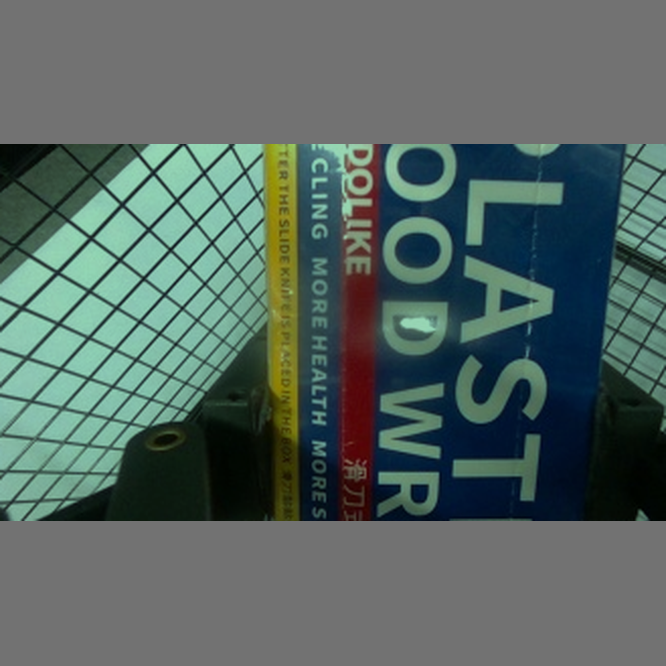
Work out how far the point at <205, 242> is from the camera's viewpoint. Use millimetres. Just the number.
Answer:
251
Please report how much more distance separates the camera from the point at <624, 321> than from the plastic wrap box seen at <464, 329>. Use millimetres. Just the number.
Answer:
140
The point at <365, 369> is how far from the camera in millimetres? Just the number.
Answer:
61
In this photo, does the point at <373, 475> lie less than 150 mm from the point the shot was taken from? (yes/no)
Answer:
Yes
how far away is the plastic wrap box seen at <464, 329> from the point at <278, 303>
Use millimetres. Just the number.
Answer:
26
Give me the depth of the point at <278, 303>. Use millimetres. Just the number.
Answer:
61
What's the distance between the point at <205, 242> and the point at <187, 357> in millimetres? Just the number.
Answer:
71
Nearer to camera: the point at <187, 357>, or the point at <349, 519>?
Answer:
point at <349, 519>
